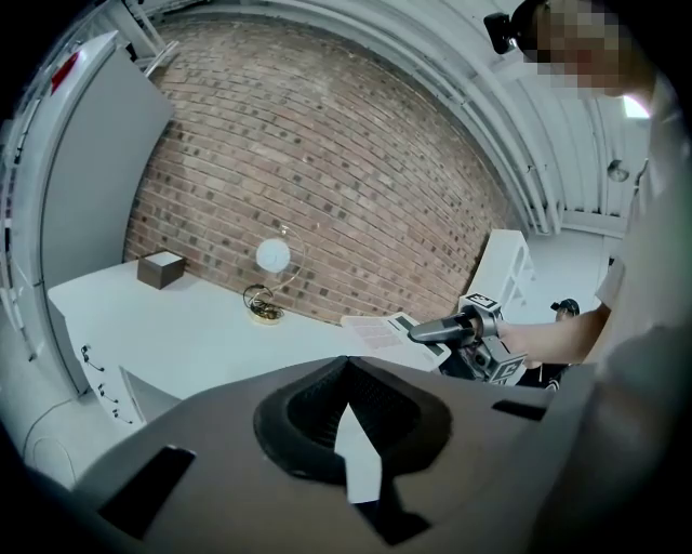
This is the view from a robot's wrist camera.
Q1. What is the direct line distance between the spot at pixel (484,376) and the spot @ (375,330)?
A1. ~188 mm.

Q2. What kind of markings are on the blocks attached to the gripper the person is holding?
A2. They have black and white square patterns, like printed codes.

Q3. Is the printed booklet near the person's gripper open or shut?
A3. Open, lying flat

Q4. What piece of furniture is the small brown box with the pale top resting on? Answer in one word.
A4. Desk

